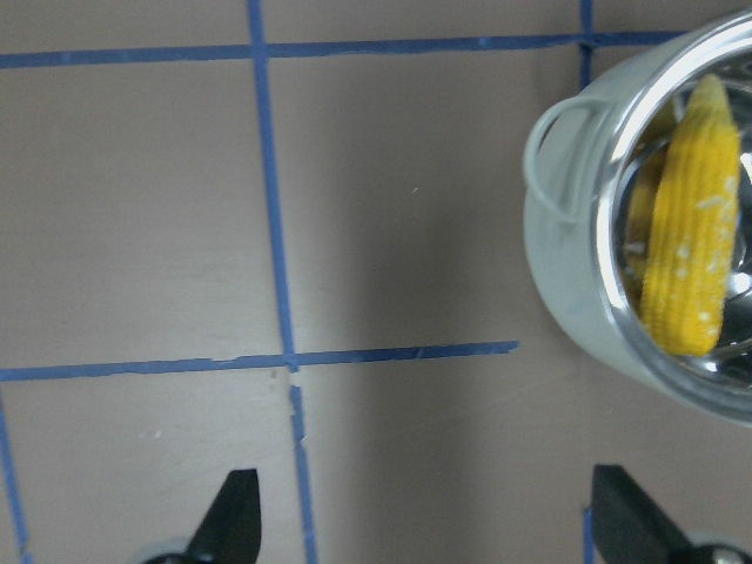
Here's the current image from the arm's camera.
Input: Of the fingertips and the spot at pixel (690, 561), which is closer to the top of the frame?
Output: The fingertips are nearer the top of the frame than the spot at pixel (690, 561).
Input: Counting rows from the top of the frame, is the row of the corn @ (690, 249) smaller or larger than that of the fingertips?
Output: The row number is smaller for the corn @ (690, 249).
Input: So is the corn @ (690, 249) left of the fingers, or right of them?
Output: Right.
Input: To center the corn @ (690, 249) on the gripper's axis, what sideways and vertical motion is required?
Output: It's 17.8 centimetres to the right and 5.8 centimetres up in the gripper's frame.
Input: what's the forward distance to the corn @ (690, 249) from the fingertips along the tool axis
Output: Still 18.5 centimetres.
